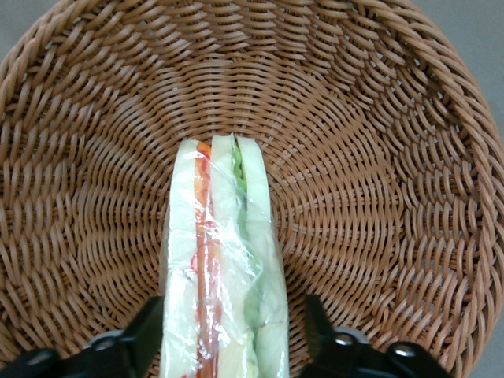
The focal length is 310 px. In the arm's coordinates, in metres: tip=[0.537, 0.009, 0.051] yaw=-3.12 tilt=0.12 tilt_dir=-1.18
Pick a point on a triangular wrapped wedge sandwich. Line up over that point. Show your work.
Triangular wrapped wedge sandwich: pixel (220, 268)
Spot straight below the gripper: (231, 291)
Gap right in the image ≈ -0.001 m
Gap up in the image ≈ 0.023 m
Image right, in the arm's axes = (cos(yaw), sin(yaw)) = (cos(-3.12), sin(-3.12)) = (-1.000, -0.022)
Image up, in the arm's axes = (-sin(yaw), cos(yaw)) = (0.022, -1.000)
Move = gap right × image right + gap up × image up = -0.001 × (-1.000, -0.022) + 0.023 × (0.022, -1.000) = (0.002, -0.023) m
Target = tip + move = (0.537, 0.009) + (0.002, -0.023) = (0.539, -0.014) m
Length of the move = √(0.002² + (-0.023)²) = 0.023 m
Lined up already (within 0.02 m)? 0.023 ≥ 0.02, so no
